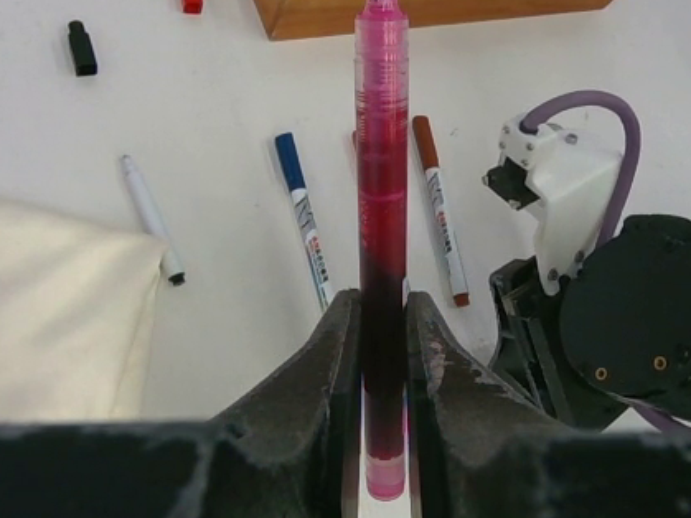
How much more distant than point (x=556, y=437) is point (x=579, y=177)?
approximately 24.8 centimetres
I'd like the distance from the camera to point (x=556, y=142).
approximately 29.4 centimetres
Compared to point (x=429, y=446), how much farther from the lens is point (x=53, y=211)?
approximately 28.9 centimetres
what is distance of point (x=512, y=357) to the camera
approximately 35.8 centimetres
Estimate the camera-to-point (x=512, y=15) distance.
approximately 53.4 centimetres
